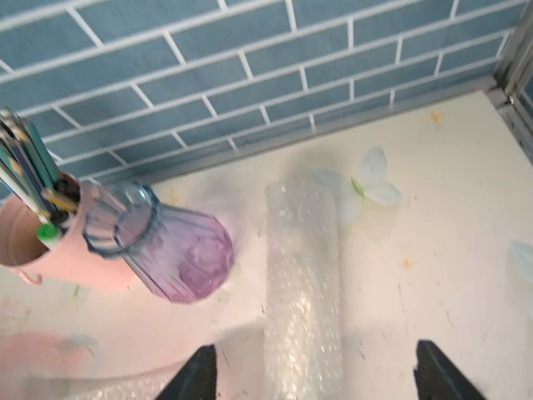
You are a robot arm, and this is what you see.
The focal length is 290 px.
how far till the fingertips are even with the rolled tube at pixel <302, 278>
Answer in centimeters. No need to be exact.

14 centimetres

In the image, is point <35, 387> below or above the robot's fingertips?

below

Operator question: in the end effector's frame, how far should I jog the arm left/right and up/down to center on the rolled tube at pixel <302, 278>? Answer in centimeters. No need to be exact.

left by 1 centimetre, down by 10 centimetres

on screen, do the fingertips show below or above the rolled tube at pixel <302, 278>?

below

